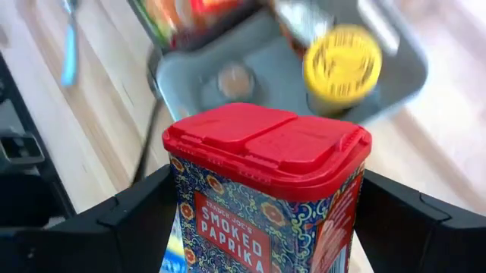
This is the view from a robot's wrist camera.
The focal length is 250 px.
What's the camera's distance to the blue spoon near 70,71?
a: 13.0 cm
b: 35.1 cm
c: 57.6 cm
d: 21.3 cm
b
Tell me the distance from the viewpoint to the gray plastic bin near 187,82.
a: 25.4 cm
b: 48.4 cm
a
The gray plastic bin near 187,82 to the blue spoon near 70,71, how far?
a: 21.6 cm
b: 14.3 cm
a
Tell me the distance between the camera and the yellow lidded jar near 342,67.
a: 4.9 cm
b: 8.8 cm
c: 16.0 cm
c
